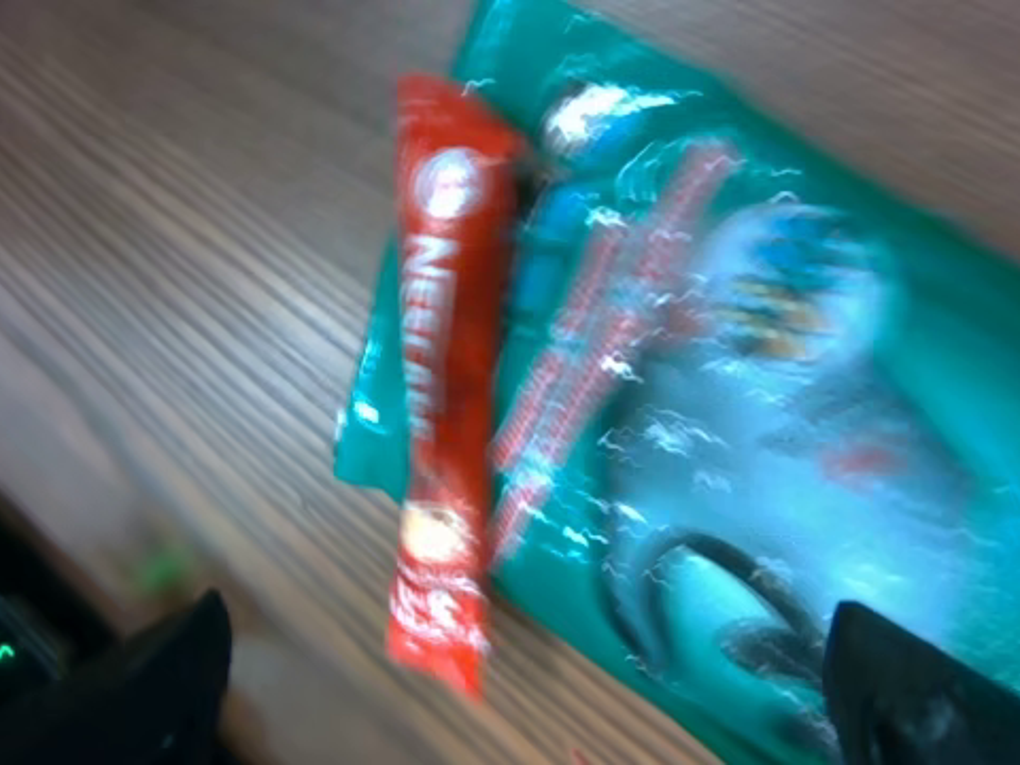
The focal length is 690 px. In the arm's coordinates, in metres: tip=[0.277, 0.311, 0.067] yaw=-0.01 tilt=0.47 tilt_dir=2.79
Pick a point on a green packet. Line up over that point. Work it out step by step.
Green packet: at (885, 434)
Where the gripper would land: (655, 468)
Error right in the image ≈ 0.043 m
Error up in the image ≈ 0.014 m
Image right, in the arm's axes = (cos(yaw), sin(yaw)) = (cos(-0.01), sin(-0.01)) = (1.000, -0.010)
Image up, in the arm's axes = (-sin(yaw), cos(yaw)) = (0.010, 1.000)
Move = error right * image right + error up * image up = 0.043 * (1.000, -0.010) + 0.014 * (0.010, 1.000) = (0.043, 0.014) m
Target = tip + move = (0.277, 0.311) + (0.043, 0.014) = (0.320, 0.325) m
Distance to move = sqrt(0.043^2 + 0.014^2) = 0.045 m
Already lined up (within 0.02 m)? 0.045 >= 0.02, so no
